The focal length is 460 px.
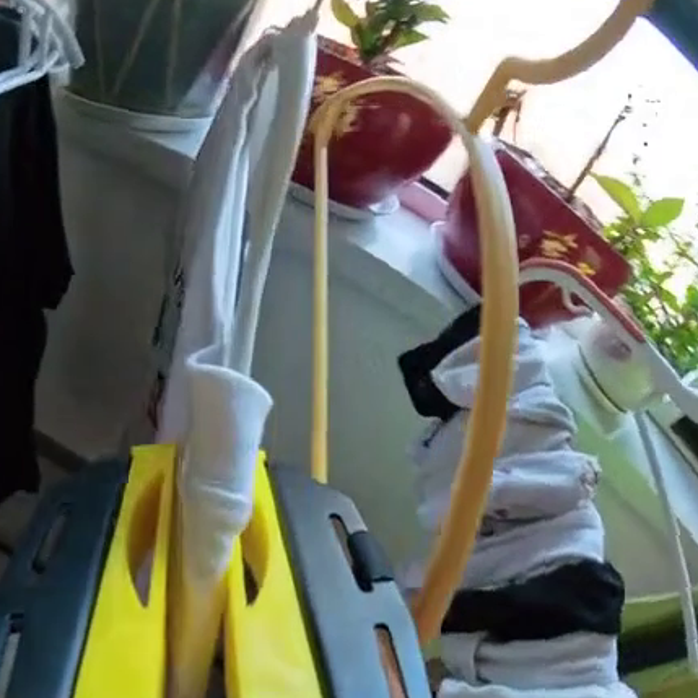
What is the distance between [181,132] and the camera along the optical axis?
22.80 inches

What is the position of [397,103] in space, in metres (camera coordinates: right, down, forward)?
(0.066, -0.256, 0.471)

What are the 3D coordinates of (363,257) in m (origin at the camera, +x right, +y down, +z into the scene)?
(0.020, -0.108, 0.566)

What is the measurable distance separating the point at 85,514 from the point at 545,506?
30.1 cm

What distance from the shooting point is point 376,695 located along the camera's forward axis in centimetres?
5.8

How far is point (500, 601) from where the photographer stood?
11.28 inches

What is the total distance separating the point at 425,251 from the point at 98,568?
61.9cm

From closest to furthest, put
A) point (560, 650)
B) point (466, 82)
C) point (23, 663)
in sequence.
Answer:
point (23, 663)
point (560, 650)
point (466, 82)

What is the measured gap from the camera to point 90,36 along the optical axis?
0.446 metres

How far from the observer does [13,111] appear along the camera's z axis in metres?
0.318

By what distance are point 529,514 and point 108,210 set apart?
644mm

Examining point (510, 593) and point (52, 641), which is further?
point (510, 593)

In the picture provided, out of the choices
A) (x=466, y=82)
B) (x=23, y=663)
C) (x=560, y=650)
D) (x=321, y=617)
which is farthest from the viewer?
(x=466, y=82)

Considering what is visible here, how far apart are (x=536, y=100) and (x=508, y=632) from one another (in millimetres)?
545

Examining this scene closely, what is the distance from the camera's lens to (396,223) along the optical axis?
25.99 inches

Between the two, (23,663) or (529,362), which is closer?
(23,663)

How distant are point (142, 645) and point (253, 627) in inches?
0.72

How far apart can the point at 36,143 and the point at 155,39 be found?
0.200 metres

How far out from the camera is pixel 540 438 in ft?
1.052

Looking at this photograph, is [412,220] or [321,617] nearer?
[321,617]

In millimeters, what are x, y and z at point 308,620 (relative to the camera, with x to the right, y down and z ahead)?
(-4, 44, 68)

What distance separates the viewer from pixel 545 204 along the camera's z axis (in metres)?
0.494

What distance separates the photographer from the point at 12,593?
0.054 metres
